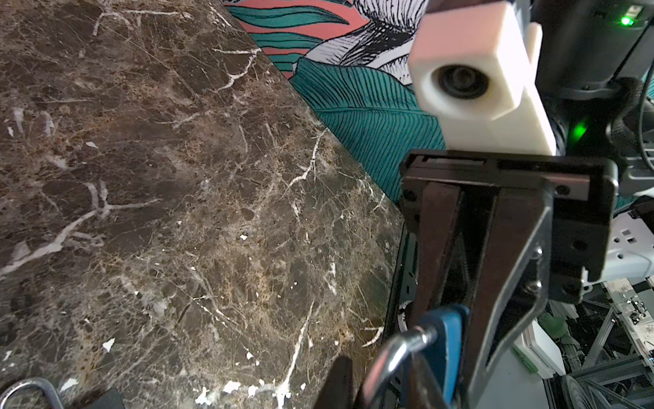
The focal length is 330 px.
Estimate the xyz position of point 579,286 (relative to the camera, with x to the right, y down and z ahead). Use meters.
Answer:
(0.122, 0.037, 0.147)

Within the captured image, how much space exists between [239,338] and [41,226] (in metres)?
0.173

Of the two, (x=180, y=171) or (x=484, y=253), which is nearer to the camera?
(x=484, y=253)

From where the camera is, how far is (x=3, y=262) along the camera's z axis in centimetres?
25.7

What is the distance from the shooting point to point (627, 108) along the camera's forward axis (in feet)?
0.582

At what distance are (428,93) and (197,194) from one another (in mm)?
318

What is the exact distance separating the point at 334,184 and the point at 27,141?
364mm

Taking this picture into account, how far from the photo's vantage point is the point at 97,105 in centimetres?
35.1

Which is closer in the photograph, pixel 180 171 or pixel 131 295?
pixel 131 295

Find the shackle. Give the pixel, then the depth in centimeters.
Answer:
[388, 358], 8.7 centimeters

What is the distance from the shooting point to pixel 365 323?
1.514 feet

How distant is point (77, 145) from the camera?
0.322m

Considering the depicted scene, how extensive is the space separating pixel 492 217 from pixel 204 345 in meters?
0.272

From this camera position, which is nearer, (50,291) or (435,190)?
(435,190)

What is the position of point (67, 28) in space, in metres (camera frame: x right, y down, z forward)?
(-0.257, -0.167, 0.368)

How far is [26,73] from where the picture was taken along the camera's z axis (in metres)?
0.321

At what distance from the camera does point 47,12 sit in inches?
14.25

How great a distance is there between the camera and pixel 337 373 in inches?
3.44
